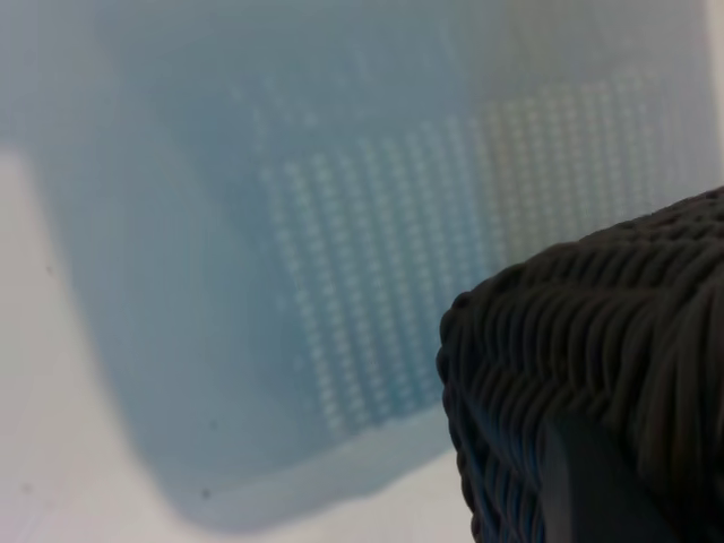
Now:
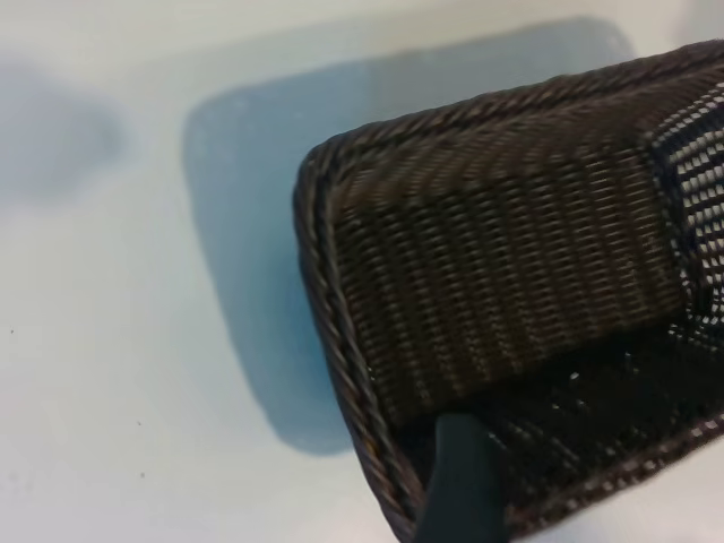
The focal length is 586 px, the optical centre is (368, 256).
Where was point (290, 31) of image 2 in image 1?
out of view
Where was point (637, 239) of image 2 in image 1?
out of view
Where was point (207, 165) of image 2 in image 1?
[348, 96]
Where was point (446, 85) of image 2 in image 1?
[607, 64]
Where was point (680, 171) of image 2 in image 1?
out of view
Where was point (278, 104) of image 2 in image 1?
[442, 36]
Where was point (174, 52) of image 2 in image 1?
out of view
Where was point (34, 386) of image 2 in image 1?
[78, 361]
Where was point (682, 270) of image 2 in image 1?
out of view
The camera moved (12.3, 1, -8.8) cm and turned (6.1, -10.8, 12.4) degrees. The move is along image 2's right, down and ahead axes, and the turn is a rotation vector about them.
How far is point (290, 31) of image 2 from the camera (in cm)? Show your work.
Same point in image 1: out of view, so can't triangulate
Depth by eye ≈ 37.4 cm
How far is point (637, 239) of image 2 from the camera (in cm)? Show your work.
Same point in image 1: out of view, so can't triangulate
Depth by eye ≈ 44.0 cm
